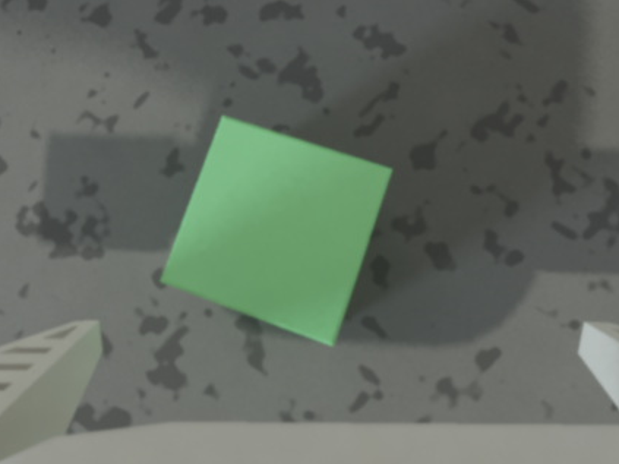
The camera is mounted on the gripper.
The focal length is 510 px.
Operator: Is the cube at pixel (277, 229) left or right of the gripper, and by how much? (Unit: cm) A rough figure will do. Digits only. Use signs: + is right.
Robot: -1
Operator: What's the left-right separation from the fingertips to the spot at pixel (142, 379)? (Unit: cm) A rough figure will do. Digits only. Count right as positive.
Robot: -4
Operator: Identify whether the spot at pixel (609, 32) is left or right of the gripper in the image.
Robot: right
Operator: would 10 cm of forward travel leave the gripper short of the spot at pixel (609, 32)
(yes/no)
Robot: No.
